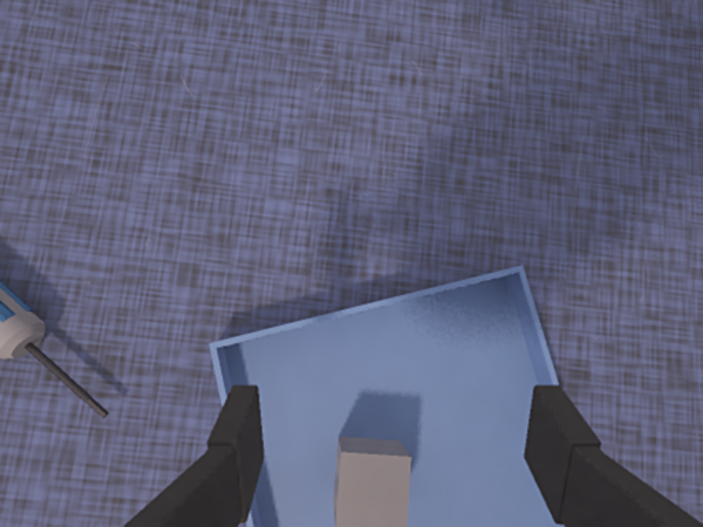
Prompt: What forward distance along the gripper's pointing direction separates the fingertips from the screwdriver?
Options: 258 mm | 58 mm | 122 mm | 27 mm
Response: 58 mm

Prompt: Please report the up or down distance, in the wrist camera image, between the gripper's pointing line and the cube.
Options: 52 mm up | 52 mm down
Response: 52 mm down

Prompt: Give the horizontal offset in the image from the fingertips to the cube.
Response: 5 mm to the left

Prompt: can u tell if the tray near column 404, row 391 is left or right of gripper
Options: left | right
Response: right

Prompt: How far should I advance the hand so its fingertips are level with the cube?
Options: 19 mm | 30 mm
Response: 30 mm

